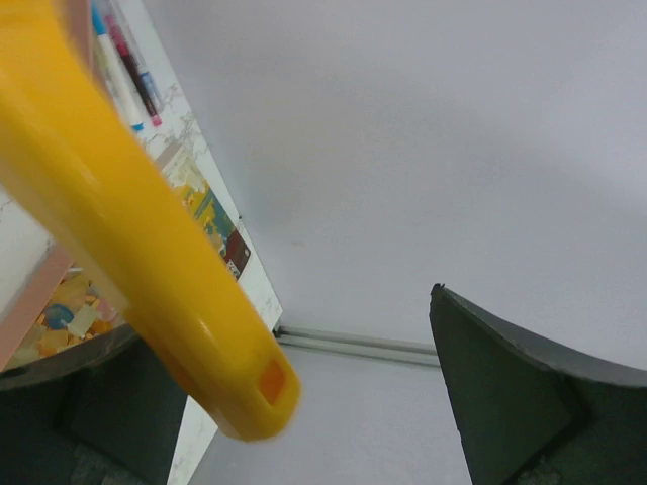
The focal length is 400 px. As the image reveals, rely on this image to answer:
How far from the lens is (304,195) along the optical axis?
0.526m

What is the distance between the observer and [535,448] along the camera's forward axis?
0.251 feet

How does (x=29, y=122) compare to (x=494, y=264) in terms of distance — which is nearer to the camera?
(x=29, y=122)

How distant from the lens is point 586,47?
0.319 m

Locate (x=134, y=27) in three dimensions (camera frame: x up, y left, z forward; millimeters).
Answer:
(232, 201, 420)

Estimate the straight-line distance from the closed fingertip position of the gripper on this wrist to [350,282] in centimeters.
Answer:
45.8

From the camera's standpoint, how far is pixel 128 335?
9.6 cm

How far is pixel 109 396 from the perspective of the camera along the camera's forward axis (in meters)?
0.082

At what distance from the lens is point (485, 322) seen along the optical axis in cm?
10.3

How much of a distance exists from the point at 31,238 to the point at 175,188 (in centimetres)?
15.0

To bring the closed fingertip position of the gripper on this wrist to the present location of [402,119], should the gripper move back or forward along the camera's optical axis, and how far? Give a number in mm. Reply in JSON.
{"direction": "forward", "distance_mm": 264}

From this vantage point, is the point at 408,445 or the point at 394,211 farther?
the point at 408,445

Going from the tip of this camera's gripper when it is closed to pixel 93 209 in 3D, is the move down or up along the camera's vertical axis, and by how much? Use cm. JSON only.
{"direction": "up", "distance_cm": 2.7}

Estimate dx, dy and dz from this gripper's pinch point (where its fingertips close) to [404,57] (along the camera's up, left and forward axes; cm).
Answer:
(19.8, -8.1, 22.4)

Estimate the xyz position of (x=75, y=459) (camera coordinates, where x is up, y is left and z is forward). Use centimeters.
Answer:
(-3.9, 4.5, 7.1)

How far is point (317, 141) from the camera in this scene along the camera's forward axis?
46.7 cm

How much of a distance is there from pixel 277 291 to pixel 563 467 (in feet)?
2.055

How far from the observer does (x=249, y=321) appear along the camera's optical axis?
8.8 centimetres

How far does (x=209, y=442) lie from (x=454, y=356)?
521mm

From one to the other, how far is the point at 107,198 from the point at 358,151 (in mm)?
406

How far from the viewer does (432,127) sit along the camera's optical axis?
40.7 centimetres

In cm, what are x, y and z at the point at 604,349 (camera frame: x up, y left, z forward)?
(-13.9, -37.0, 51.2)

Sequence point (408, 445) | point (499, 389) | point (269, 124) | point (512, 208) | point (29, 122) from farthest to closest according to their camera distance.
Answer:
1. point (408, 445)
2. point (269, 124)
3. point (512, 208)
4. point (499, 389)
5. point (29, 122)

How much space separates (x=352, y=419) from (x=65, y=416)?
22.75 inches

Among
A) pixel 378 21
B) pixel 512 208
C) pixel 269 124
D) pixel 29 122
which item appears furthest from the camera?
pixel 269 124

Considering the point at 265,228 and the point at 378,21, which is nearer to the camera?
the point at 378,21

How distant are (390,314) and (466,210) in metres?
0.229
